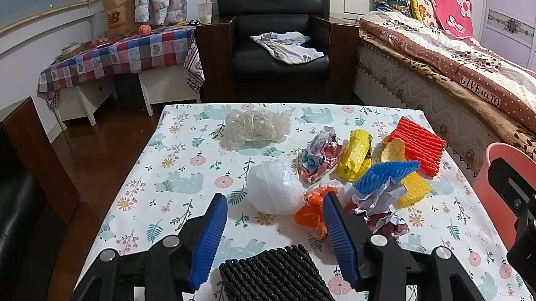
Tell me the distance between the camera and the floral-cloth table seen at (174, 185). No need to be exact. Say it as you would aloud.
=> Two hundred seventy-two millimetres
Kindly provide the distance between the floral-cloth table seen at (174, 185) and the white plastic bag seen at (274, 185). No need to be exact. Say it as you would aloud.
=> One hundred forty-one millimetres
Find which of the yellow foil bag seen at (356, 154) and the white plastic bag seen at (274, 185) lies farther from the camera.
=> The yellow foil bag
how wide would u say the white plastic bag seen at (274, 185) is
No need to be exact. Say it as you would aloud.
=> Fifty-nine millimetres
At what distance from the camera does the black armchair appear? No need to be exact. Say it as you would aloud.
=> One thousand one hundred seventy-seven millimetres
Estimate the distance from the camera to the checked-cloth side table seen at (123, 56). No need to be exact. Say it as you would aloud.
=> One thousand forty-six millimetres
